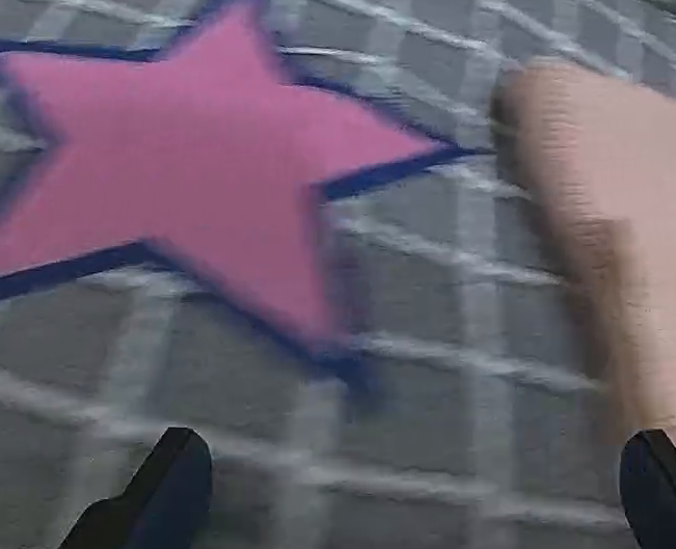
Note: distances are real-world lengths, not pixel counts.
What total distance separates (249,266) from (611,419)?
104mm

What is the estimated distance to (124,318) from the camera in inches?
5.75

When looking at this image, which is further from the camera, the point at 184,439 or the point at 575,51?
the point at 575,51

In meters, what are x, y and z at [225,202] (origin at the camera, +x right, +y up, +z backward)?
(-0.031, 0.020, -0.176)

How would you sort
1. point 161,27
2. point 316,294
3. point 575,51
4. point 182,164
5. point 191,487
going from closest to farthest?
point 191,487 < point 316,294 < point 182,164 < point 161,27 < point 575,51

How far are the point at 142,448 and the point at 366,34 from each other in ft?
0.598

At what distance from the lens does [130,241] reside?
16.2 centimetres

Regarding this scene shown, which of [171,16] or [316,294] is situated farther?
[171,16]

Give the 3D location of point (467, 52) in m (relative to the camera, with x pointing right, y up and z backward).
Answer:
(0.053, 0.093, -0.252)

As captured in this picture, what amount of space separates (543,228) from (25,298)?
161mm

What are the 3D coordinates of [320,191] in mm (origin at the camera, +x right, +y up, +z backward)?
(-5, 24, -186)

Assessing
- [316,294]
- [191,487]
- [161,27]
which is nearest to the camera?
[191,487]

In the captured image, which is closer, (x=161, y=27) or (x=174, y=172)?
(x=174, y=172)

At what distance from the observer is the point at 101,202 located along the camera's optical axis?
0.169 meters

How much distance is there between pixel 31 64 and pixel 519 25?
0.691ft

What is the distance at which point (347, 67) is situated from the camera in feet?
0.749

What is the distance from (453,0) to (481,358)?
0.179 metres

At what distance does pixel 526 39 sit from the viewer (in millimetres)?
270

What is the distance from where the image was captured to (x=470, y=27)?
10.26 inches

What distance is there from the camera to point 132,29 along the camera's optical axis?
0.220 m

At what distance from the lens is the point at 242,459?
130 mm

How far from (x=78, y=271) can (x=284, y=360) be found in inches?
2.26

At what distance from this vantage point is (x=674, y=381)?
6.13 inches
